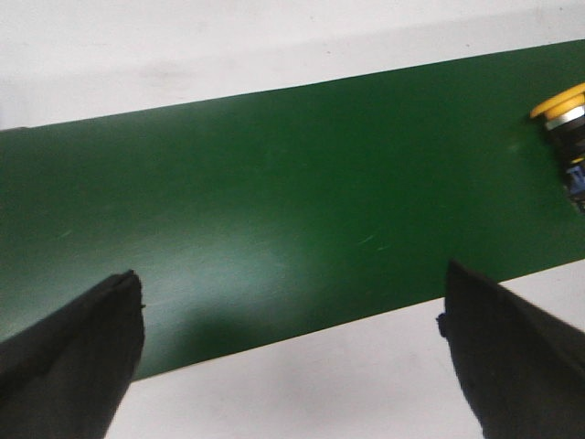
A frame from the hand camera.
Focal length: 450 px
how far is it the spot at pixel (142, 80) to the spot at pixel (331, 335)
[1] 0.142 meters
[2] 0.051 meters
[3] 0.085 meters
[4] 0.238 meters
4

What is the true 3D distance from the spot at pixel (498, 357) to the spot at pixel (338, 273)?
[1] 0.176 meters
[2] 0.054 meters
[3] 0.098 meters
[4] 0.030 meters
1

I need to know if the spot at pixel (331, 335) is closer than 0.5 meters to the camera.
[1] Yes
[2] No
1

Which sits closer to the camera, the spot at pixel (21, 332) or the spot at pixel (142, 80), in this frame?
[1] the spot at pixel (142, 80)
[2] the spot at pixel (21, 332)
2

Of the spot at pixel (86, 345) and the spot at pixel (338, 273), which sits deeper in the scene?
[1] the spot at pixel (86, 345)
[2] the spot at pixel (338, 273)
2

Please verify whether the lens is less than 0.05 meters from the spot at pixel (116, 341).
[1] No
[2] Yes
1

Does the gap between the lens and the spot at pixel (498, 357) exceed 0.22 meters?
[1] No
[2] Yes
1

